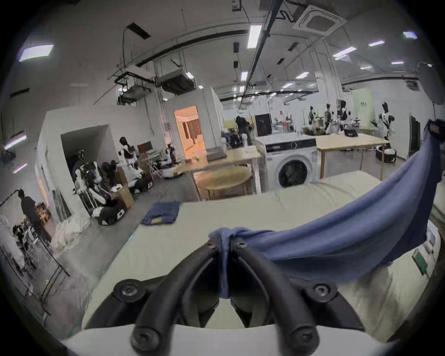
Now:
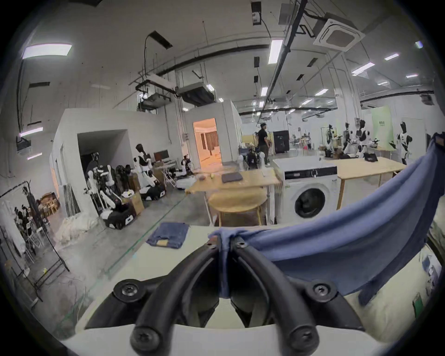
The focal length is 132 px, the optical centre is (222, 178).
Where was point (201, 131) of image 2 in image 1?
[182, 120]
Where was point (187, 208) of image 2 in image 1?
[175, 195]
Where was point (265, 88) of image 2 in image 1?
[245, 73]
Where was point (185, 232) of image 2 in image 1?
[178, 208]
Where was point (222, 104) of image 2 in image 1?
[203, 91]
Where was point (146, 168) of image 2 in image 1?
[131, 161]
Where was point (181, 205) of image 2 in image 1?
[169, 193]
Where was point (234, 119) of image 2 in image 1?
[215, 105]
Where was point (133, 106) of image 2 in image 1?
[113, 100]
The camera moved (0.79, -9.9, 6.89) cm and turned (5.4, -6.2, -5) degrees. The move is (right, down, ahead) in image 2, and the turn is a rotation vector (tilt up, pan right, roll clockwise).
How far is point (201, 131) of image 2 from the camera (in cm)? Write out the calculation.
Same point in image 1: (182, 120)
Lens distortion: too large to triangulate
Estimated depth ~ 622.6 cm
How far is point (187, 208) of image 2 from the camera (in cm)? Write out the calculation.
Same point in image 1: (175, 195)
Lens distortion: small
With the camera's turn undone = (175, 195) rotated by (-5.4, 6.2, 5) degrees = (188, 204)
Parallax in y = 204 - 208 = -4 px, too small to triangulate
Estimated depth ~ 254.9 cm
